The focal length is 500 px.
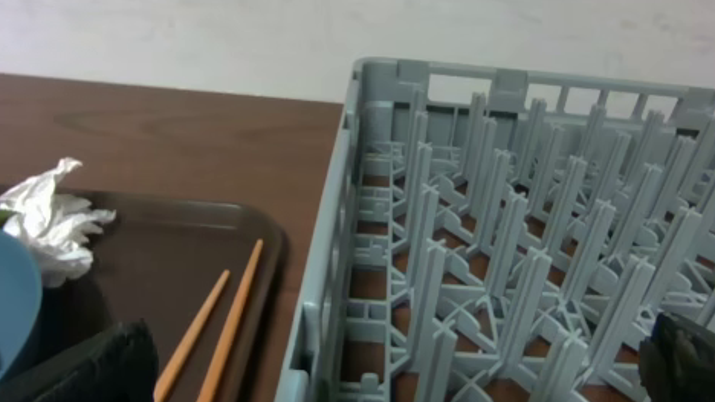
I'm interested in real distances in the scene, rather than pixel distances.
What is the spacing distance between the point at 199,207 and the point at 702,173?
18.91 inches

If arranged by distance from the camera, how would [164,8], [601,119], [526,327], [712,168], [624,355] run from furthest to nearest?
[164,8] > [712,168] > [601,119] > [624,355] > [526,327]

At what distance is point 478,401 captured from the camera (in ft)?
0.830

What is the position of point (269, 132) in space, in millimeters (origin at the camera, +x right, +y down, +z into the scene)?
(-92, -73, 529)

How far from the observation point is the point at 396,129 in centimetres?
48.7

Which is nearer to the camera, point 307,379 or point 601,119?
point 307,379

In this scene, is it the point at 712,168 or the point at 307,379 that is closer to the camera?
the point at 307,379

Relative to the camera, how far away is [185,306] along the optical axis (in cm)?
31.7

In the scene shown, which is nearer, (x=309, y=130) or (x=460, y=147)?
(x=460, y=147)

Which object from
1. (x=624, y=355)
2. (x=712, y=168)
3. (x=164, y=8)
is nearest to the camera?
(x=624, y=355)

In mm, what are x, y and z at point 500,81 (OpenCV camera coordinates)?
(138, -115, 463)

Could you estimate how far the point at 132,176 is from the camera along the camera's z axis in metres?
0.443

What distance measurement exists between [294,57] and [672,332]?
552 mm

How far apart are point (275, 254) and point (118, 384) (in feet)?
0.861

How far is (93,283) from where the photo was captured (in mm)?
331

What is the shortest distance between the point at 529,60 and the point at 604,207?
333mm

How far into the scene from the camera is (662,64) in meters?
0.553

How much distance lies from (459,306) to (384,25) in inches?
14.57

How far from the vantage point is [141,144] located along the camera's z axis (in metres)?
0.494

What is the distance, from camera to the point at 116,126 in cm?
52.3

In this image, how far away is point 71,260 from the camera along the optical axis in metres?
0.323

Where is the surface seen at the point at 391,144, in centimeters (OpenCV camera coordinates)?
(3.5, -5.6, 48.4)

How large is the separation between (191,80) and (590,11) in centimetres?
47.4
